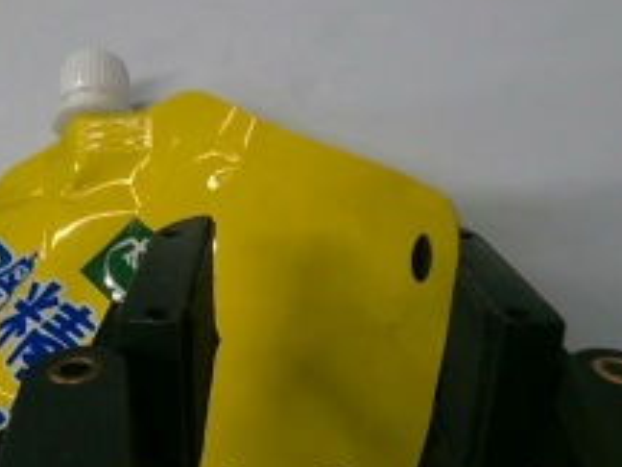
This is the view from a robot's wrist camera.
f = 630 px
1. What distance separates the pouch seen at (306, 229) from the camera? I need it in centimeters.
around 11.3 cm
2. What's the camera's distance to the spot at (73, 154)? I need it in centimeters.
around 16.4 cm
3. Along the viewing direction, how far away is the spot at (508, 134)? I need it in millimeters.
around 131 mm
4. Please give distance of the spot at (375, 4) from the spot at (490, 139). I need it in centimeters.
around 5.7 cm
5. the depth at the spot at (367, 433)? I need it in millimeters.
around 89 mm
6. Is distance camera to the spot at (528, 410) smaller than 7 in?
yes
